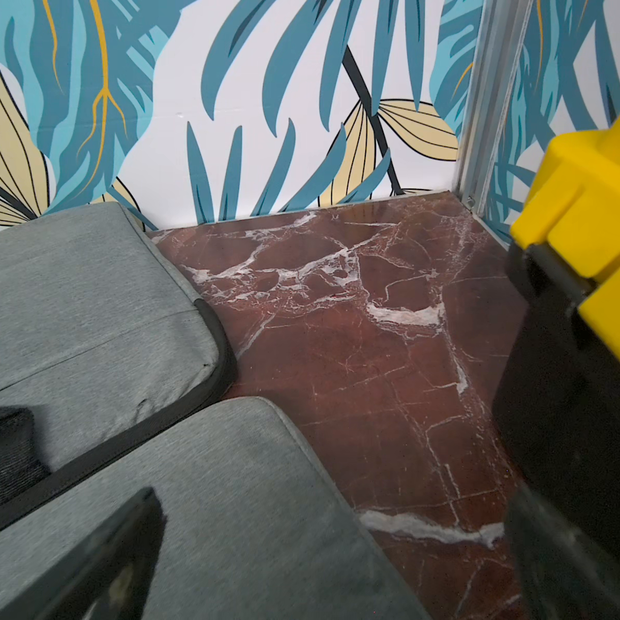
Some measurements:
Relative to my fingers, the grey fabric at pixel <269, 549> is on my left.
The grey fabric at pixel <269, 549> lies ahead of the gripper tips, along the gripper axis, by 0.027 m.
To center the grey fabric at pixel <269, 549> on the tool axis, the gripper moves 0.028 m to the left and 0.065 m down.
